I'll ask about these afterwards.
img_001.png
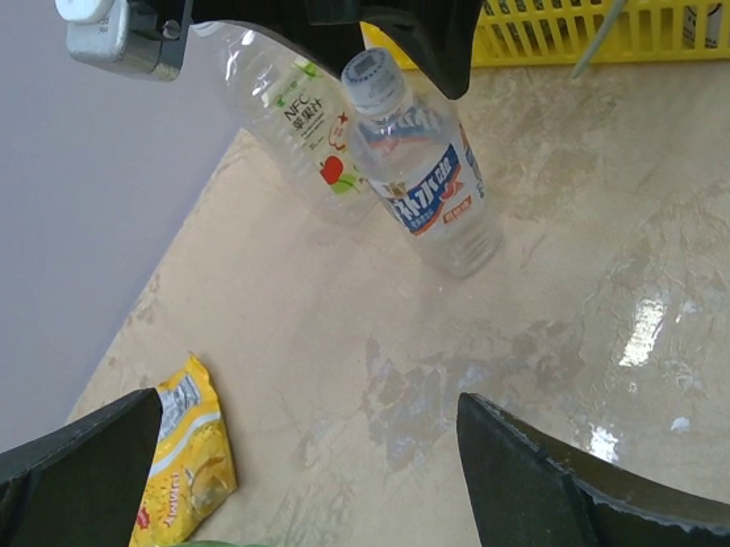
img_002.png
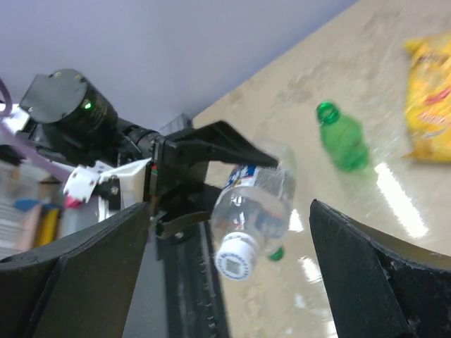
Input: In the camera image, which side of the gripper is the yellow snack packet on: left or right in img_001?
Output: left
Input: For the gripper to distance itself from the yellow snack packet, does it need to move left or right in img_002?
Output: left
